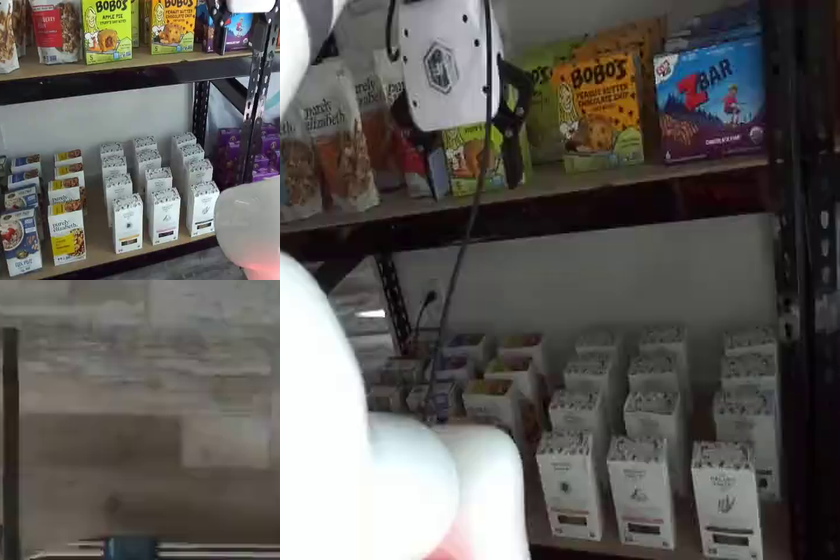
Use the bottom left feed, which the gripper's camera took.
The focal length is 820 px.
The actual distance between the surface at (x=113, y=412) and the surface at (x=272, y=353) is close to 20.7 cm.
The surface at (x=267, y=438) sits 98.5 cm from the camera.
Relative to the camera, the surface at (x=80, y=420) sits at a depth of 101.5 cm.
